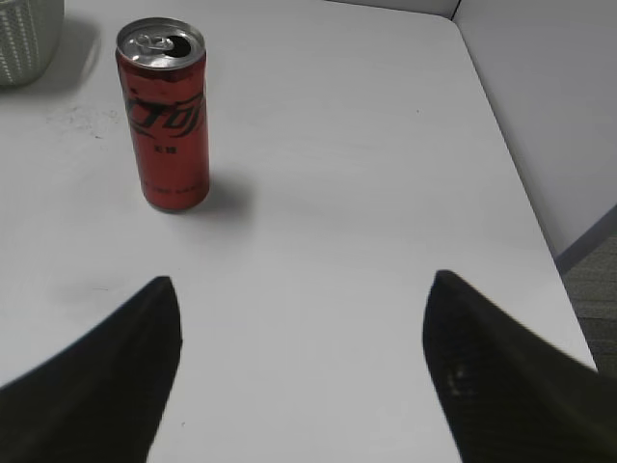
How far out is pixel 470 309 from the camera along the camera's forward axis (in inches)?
3.85

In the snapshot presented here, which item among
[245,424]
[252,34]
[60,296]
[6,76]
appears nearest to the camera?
[245,424]

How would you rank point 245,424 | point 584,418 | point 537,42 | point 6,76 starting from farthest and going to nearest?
point 537,42
point 6,76
point 245,424
point 584,418

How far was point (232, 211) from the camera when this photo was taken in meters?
0.40

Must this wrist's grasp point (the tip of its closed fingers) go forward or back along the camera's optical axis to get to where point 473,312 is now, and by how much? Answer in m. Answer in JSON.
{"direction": "back", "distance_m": 0.024}

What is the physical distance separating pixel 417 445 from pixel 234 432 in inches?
4.60

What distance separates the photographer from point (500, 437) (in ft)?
0.27

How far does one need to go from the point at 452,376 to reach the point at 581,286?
1386 millimetres

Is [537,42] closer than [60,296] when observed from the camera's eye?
No

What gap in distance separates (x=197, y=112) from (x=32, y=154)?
0.583 feet

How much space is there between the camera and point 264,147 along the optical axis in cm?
44.5

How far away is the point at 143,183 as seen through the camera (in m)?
0.37

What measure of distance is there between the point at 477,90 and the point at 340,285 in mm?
315

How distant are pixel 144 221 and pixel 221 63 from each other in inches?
8.62

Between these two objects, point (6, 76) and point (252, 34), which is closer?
point (6, 76)

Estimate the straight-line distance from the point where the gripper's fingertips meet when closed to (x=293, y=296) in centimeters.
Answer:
23.8

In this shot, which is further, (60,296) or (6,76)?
(6,76)

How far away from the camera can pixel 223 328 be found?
33.3cm

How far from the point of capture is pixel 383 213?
0.42 m

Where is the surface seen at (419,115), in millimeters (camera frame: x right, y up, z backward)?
(116, 105, -505)

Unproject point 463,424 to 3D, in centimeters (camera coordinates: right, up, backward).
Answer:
(3.2, -4.5, -10.1)

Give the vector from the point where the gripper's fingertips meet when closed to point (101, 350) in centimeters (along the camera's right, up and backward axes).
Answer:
(-3.5, 0.1, 3.7)

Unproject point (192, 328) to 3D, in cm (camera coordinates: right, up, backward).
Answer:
(-8.2, -8.0, -33.0)

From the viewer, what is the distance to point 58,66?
47.2 centimetres

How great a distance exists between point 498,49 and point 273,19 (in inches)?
10.39

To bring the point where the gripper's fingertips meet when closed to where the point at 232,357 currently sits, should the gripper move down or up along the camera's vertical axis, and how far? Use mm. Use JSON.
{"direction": "down", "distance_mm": 72}

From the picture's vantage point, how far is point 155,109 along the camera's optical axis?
305mm
